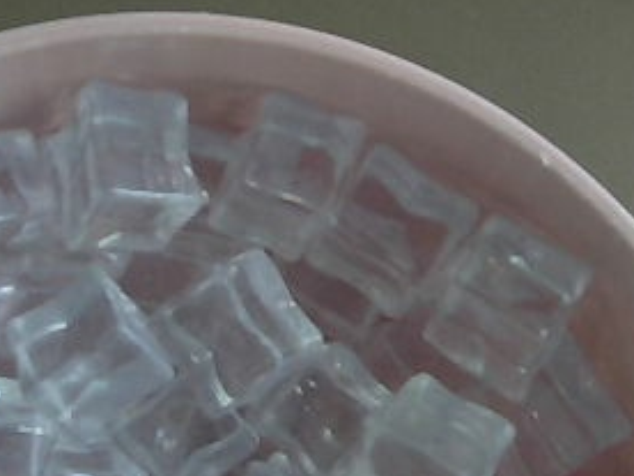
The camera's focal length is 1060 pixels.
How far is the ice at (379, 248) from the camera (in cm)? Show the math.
Real size ≈ 2.6 cm
Opposite edges: (354, 287), (426, 178)
Apparent size = √((426 − 354)² + (287 − 178)²) = 131 px
Depth = focal length × real size ÷ apparent size = 1060 × 2.6 ÷ 131 = 21.0 cm
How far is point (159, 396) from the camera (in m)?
0.21
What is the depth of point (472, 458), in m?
0.22
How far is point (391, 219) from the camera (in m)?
0.21
